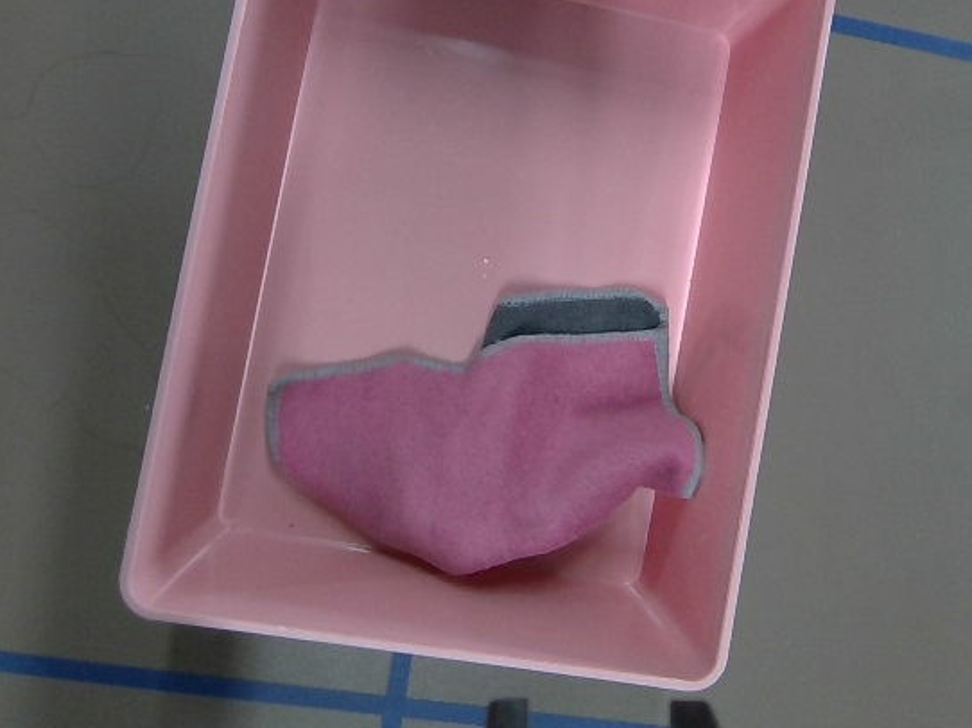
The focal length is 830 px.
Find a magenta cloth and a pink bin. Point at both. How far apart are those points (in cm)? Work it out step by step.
Magenta cloth: pixel (476, 467), depth: about 40.2 cm
Pink bin: pixel (506, 78), depth: about 44.4 cm
Offset in the image plane: about 20.0 cm
Depth offset = 44.4 - 40.2 = 4.2 cm
Distance = sqrt(offset in the image plane^2 + depth offset^2) = sqrt(20.0^2 + 4.2^2) = 20.4 cm
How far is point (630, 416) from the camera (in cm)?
41.9
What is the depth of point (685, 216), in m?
0.454
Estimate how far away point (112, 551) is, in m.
0.415
